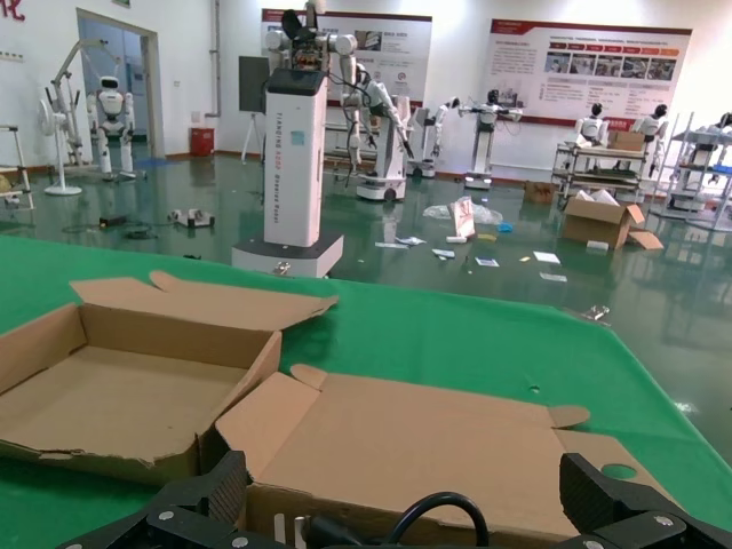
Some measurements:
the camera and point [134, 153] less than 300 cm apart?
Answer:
no
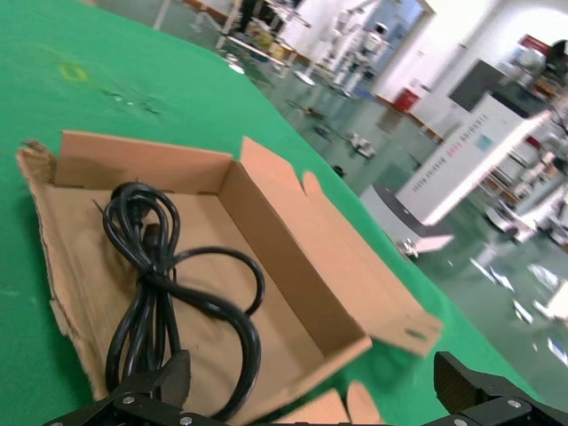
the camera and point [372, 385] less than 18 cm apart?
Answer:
no
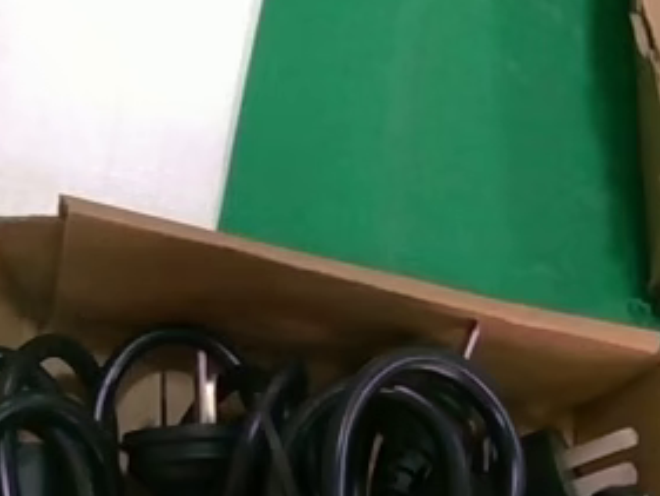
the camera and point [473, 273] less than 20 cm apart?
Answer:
no
